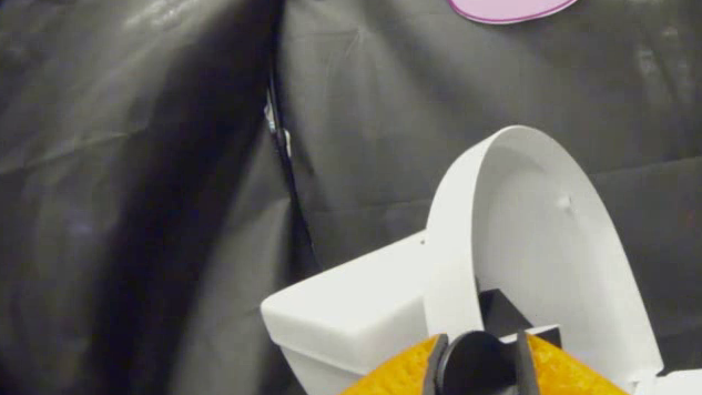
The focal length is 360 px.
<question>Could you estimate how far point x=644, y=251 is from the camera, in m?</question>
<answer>0.437m.</answer>
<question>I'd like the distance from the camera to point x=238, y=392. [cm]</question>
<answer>Around 41.2cm.</answer>
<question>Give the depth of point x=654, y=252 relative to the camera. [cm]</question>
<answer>Its depth is about 42.9cm.</answer>
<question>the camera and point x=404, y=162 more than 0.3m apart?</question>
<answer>yes</answer>
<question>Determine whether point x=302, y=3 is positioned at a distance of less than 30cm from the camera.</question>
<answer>no</answer>
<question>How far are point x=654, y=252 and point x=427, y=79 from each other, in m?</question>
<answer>About 0.515m apart.</answer>
